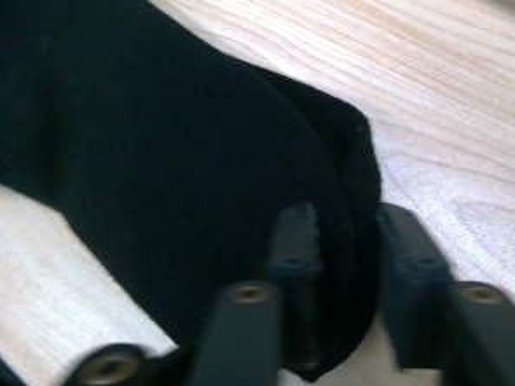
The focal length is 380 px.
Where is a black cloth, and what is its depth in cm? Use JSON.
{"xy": [164, 140], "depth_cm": 12.5}
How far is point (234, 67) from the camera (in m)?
0.122
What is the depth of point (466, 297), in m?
0.067
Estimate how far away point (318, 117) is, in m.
0.111
